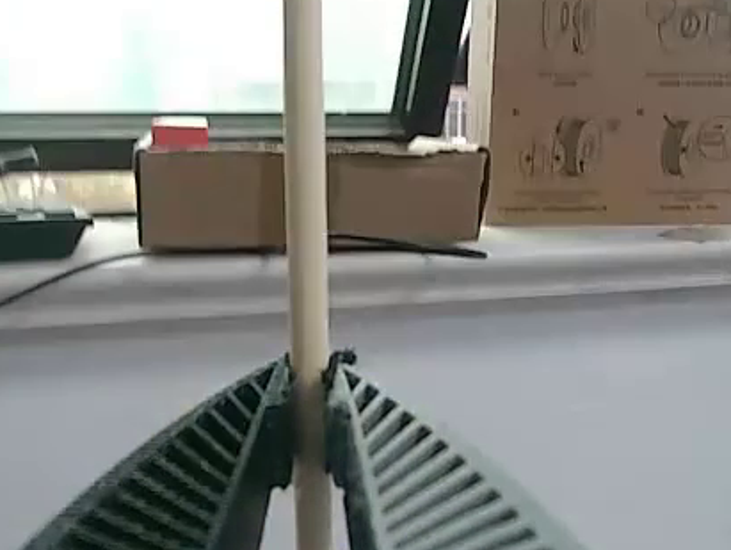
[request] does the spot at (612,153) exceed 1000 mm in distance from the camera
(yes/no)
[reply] no
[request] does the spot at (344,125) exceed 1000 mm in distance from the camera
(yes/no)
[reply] no
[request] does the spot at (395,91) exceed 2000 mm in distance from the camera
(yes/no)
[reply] no
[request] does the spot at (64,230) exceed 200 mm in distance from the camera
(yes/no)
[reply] yes
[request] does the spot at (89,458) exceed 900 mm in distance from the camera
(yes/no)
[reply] no
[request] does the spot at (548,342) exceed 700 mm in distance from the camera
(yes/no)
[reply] no
